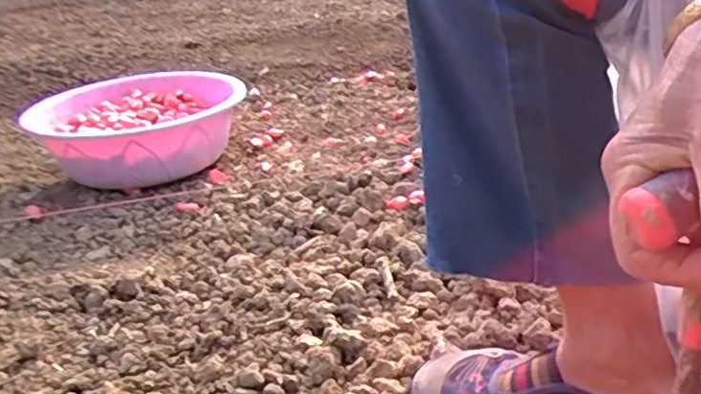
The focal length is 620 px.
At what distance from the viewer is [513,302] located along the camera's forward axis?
669 millimetres

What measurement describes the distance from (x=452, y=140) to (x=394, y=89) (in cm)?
111.5

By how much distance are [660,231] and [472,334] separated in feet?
1.313

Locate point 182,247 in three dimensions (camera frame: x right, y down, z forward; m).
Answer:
(-0.234, 0.071, 0.869)

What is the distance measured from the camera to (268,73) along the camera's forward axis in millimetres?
1717

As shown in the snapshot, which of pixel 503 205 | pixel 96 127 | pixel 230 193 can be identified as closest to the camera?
pixel 503 205

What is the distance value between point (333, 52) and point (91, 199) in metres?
0.885

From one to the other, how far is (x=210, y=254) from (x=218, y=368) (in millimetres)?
243

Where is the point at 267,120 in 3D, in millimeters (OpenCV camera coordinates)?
(-186, -171, 1388)

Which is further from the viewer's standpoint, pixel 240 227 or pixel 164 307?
pixel 240 227

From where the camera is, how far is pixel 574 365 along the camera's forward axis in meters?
0.462

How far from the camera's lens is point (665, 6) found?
351 mm

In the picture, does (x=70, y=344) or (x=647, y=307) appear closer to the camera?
(x=647, y=307)

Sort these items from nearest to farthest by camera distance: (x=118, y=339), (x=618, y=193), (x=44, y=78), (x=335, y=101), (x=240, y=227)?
(x=618, y=193), (x=118, y=339), (x=240, y=227), (x=335, y=101), (x=44, y=78)

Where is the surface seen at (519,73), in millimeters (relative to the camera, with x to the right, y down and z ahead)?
(104, -77, 384)

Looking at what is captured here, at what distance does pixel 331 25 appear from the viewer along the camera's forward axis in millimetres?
1842

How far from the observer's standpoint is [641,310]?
0.441 m

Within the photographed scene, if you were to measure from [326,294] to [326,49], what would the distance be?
1170 millimetres

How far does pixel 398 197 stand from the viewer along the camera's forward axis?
3.068ft

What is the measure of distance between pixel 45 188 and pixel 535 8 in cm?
101.7

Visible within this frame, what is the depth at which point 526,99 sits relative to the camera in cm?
38.8

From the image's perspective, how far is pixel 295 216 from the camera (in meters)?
0.895

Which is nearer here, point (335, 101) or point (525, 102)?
point (525, 102)
